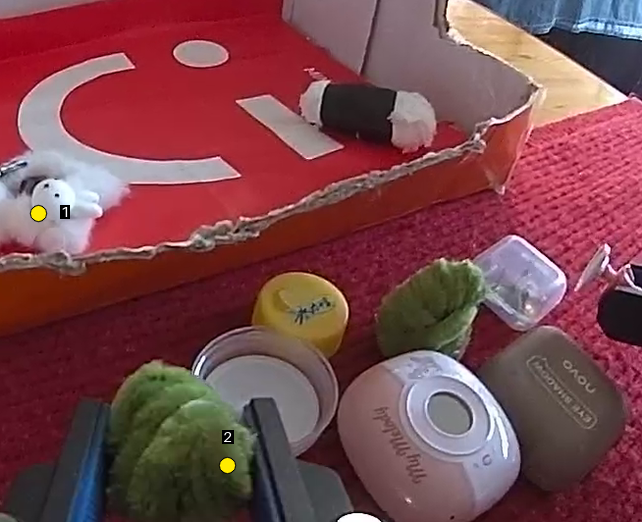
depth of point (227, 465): 10 centimeters
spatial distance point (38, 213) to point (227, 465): 12 centimeters
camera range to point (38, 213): 18 centimeters
